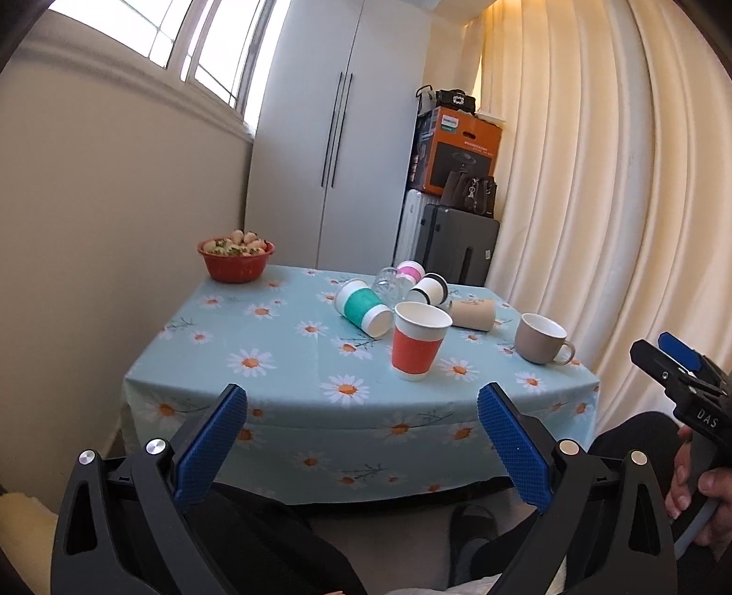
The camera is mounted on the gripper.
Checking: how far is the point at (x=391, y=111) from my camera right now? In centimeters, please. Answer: 159.3 centimeters or so.
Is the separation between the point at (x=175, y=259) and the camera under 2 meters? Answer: yes
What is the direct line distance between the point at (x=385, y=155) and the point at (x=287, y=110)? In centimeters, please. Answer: My estimate is 70.0 centimeters.
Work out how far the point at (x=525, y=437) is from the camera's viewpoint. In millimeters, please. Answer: Approximately 73 millimeters.
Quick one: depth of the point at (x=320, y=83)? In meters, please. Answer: Approximately 1.452 meters.
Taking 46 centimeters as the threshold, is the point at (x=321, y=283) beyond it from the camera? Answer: yes
